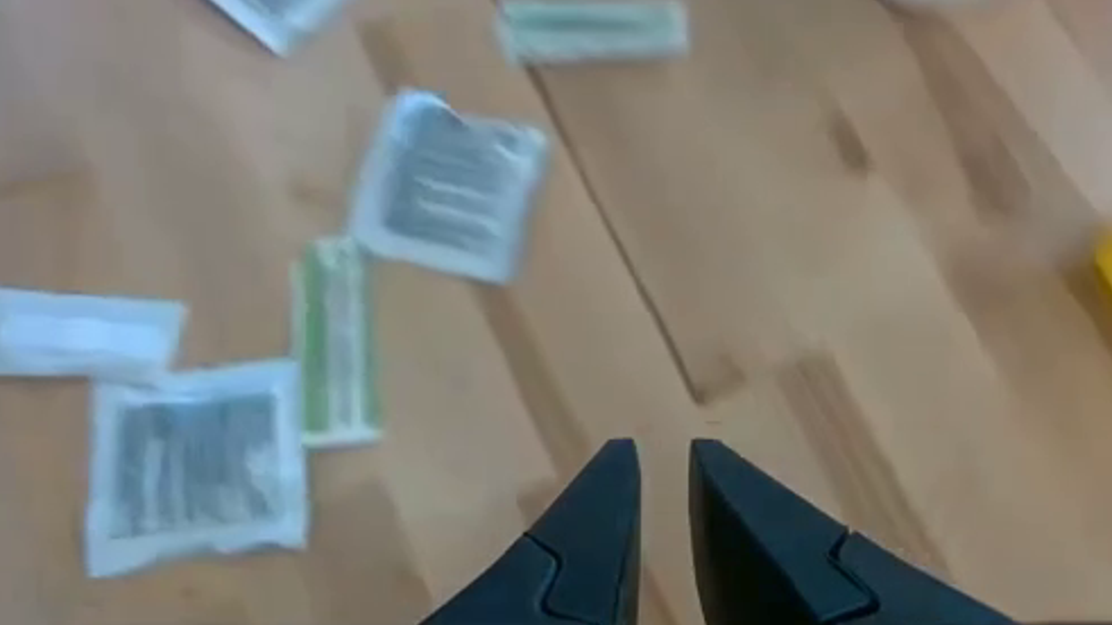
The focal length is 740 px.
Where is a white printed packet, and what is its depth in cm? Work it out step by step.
Pixel: (198, 460)
Endpoints: (91, 481), (302, 453)
Span in the image = √((302 - 91)² + (481 - 453)²) = 213 px
Actual span ≈ 5.5 cm
Distance = focal length × actual span / span in the image = 740 × 5.5 / 213 = 19.1 cm
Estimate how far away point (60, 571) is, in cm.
18.9
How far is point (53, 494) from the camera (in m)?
0.19
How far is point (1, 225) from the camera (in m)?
0.21
